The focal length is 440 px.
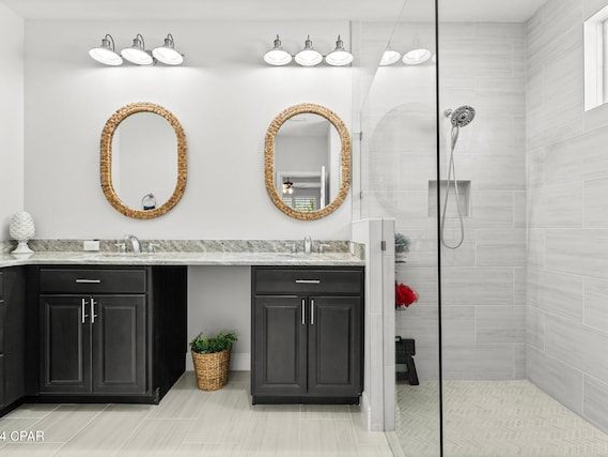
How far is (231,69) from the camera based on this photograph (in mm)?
3245

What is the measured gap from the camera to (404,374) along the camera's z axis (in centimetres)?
175

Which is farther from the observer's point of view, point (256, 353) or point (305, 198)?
point (305, 198)

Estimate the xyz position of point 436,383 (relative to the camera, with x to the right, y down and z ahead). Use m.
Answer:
(0.40, 0.47, 1.31)

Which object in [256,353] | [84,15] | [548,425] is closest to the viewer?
[548,425]

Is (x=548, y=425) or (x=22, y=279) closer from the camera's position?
(x=548, y=425)

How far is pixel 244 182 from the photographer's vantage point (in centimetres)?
325

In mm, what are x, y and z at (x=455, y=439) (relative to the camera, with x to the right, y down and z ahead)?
(414, 574, 1185)

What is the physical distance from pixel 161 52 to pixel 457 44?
2511 millimetres

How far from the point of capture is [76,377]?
2550 mm

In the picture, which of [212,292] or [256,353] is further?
[212,292]

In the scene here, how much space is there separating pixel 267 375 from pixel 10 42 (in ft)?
9.59

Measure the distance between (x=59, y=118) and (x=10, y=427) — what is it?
6.89 feet

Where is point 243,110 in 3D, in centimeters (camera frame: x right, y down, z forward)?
(-45, -87, 324)

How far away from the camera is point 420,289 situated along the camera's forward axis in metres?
1.53

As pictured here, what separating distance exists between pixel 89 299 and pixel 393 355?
1.77 meters

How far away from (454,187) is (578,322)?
46 centimetres

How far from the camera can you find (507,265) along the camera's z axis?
3.07 feet

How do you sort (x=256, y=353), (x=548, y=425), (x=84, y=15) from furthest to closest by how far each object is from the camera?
(x=84, y=15), (x=256, y=353), (x=548, y=425)

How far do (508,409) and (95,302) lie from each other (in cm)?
232

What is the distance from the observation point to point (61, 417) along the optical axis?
8.01 ft

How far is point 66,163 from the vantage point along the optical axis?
3.25m

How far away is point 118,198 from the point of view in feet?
10.5
